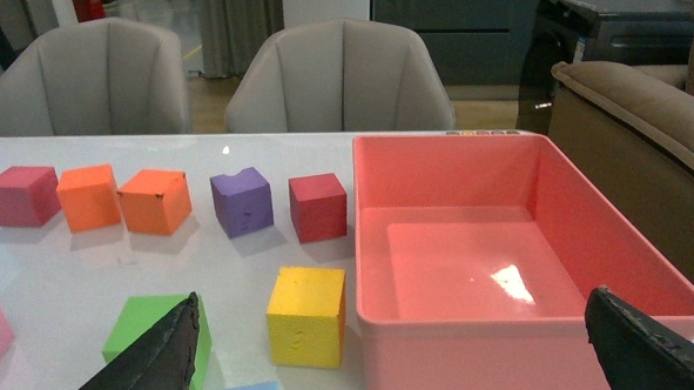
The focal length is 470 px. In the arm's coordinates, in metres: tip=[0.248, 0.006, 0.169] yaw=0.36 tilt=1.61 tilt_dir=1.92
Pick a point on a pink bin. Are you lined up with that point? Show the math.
Pink bin: pixel (487, 363)
Where the gripper would land if lowered straight down: below the picture
Offset right in the picture ≈ 0.095 m
Offset up in the picture ≈ 0.162 m
Picture right, in the arm's axes = (cos(yaw), sin(yaw)) = (cos(0.36), sin(0.36)) = (0.936, 0.352)
Picture up, in the arm's axes = (-sin(yaw), cos(yaw)) = (-0.352, 0.936)
Move = offset right · picture right + offset up · picture up = 0.095 · (0.936, 0.352) + 0.162 · (-0.352, 0.936) = (0.032, 0.185) m
Goal = tip + move = (0.248, 0.006) + (0.032, 0.185) = (0.280, 0.191) m
Length of the move = √(0.032² + 0.185²) = 0.188 m
Lined up (within 0.02 m)? 0.188 ≥ 0.02, so no
